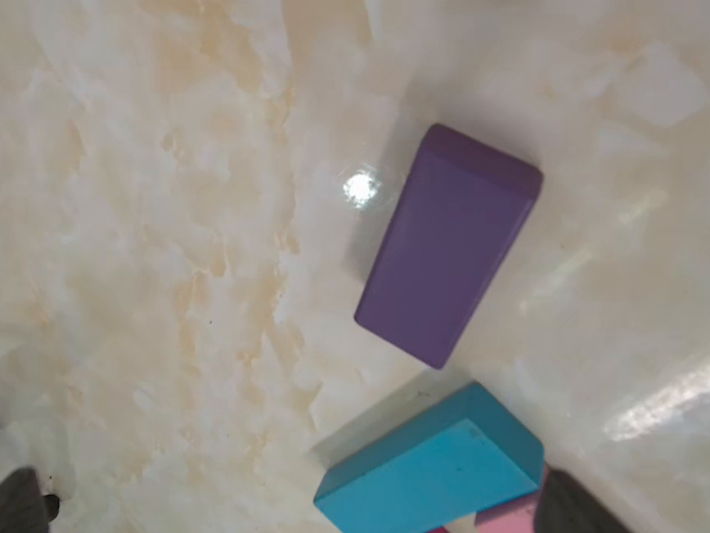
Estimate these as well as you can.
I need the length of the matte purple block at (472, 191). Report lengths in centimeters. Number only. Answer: 6.0
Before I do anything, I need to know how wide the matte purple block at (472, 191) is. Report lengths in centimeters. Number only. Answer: 2.8
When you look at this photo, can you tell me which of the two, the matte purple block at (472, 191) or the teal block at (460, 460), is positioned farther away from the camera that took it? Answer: teal block
